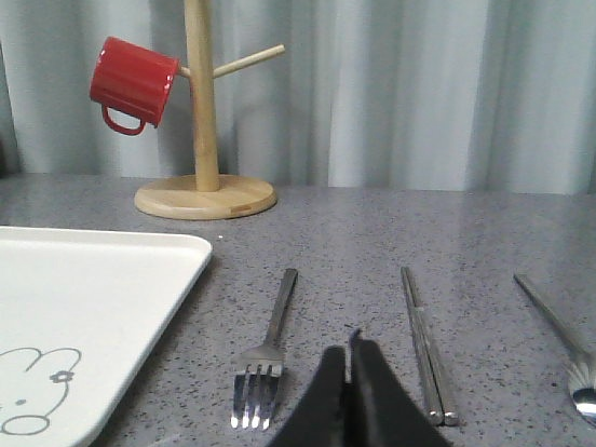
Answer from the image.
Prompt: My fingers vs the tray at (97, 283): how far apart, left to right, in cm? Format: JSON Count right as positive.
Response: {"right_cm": -18.1}

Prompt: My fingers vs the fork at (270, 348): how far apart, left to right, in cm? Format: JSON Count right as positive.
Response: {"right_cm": -4.6}

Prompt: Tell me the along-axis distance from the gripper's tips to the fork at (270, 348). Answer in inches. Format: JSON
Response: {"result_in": 6.7}

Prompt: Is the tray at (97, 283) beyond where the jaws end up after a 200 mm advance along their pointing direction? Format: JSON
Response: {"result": true}

